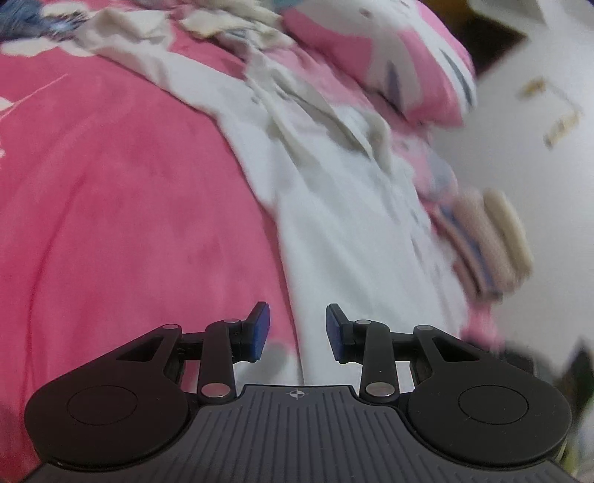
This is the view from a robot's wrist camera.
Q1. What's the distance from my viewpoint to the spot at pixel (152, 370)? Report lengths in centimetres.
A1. ~6.0 cm

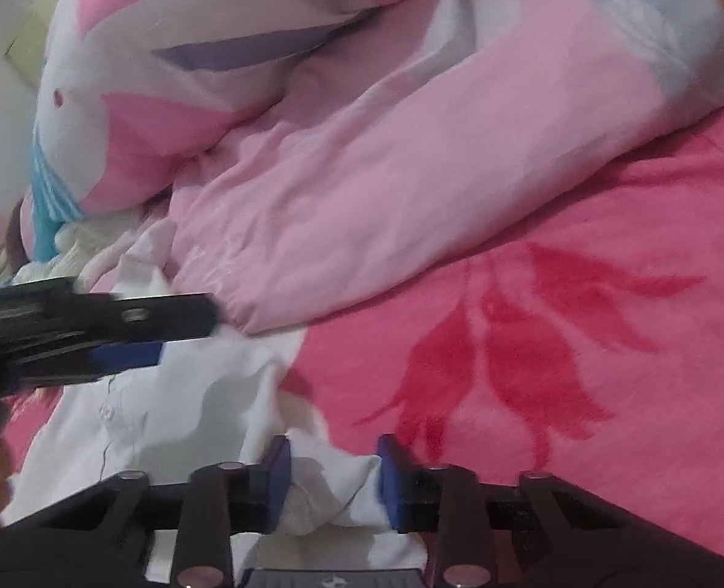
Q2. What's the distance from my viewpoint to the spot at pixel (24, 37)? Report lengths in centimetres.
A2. ~148.5 cm

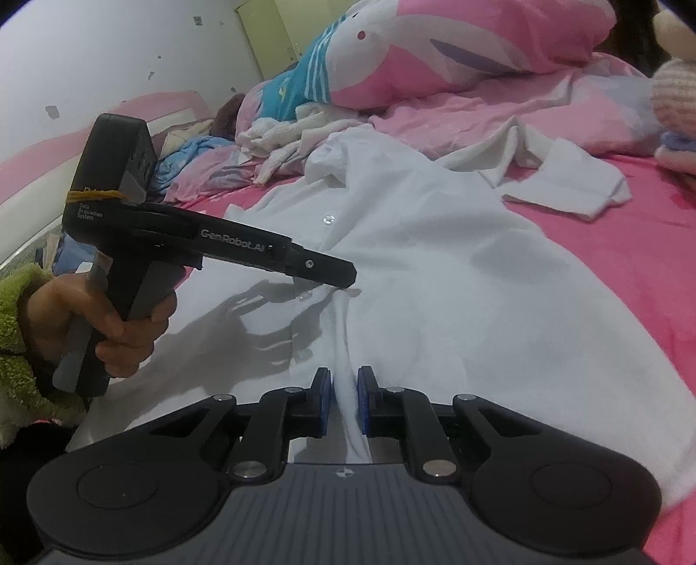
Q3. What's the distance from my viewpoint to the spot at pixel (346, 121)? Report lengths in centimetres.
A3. ~63.7 cm

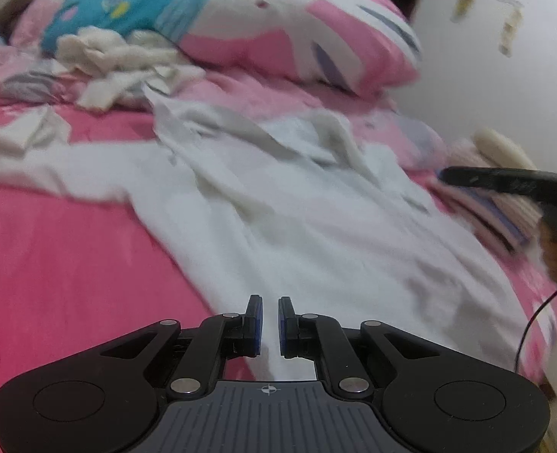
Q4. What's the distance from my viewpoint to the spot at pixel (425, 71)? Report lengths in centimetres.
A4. ~154.8 cm

